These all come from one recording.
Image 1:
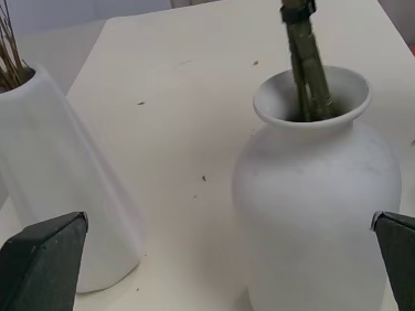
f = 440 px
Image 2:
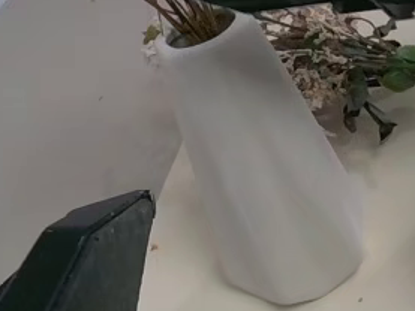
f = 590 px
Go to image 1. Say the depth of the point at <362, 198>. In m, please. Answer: Approximately 0.174 m
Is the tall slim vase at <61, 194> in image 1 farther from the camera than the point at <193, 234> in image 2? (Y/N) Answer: N
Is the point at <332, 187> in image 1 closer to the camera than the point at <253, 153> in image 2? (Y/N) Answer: Y
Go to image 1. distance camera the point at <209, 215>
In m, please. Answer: Approximately 0.315 m
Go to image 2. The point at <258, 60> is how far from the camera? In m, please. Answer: Approximately 0.237 m
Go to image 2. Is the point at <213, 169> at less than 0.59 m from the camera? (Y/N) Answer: Y
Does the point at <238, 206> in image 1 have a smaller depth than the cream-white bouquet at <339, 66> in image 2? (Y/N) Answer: Y
